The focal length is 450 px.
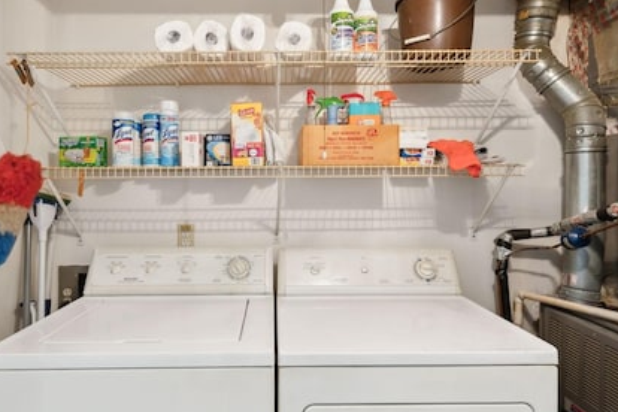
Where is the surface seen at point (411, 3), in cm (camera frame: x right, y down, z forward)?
(37, -75, 172)

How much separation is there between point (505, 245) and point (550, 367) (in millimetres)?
820

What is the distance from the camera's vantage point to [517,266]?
6.88 feet

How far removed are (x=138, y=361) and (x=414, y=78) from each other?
1590 mm

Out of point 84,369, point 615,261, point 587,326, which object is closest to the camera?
point 84,369

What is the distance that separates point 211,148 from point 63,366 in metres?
0.97

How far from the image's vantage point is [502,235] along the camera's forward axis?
1999 mm

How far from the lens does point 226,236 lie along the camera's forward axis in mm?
2009

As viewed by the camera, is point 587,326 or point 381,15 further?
point 381,15

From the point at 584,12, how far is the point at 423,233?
1151 mm

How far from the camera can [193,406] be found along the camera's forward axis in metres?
1.11

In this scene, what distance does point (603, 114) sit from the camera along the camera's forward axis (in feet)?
6.10

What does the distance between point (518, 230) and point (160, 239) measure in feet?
5.17

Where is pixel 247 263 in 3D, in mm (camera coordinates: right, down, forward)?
(-263, 241, 1840)

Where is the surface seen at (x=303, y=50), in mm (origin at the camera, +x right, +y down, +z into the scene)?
(-25, -576, 1680)

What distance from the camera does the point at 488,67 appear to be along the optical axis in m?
1.97

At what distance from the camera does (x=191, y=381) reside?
3.65ft

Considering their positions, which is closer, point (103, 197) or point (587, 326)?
point (587, 326)

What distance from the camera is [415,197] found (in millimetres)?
2080

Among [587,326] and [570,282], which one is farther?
[570,282]

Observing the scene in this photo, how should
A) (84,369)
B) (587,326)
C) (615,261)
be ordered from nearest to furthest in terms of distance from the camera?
(84,369) < (587,326) < (615,261)

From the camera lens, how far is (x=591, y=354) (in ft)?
4.85

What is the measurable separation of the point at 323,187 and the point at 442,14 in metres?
0.82
